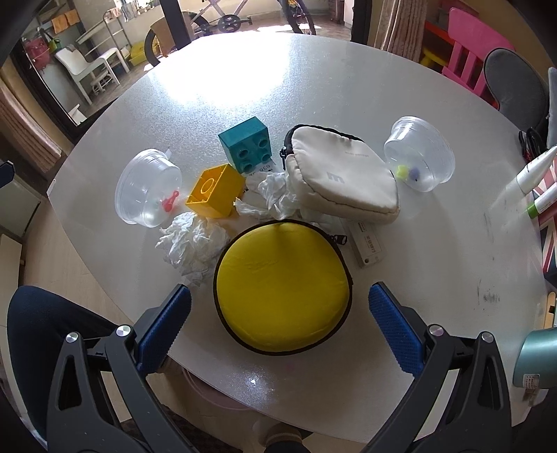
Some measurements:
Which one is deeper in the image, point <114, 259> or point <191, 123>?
Point <191, 123>.

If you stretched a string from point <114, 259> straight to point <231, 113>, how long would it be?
About 19.1cm.

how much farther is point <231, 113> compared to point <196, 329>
About 8.0cm.

